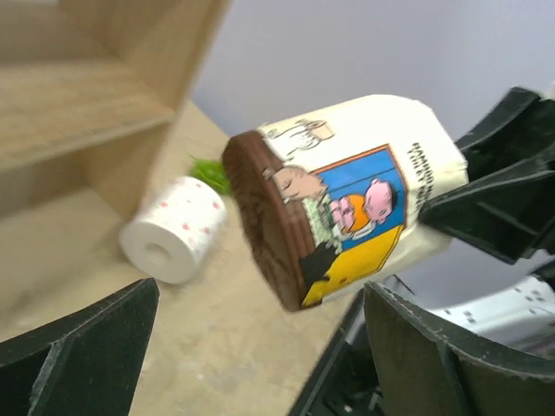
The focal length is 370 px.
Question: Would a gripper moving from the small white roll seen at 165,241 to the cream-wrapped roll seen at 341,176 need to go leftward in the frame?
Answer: no

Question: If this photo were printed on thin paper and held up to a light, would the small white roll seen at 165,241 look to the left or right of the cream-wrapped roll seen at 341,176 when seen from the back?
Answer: right

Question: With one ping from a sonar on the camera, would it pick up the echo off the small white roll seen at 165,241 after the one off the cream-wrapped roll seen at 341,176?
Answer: yes

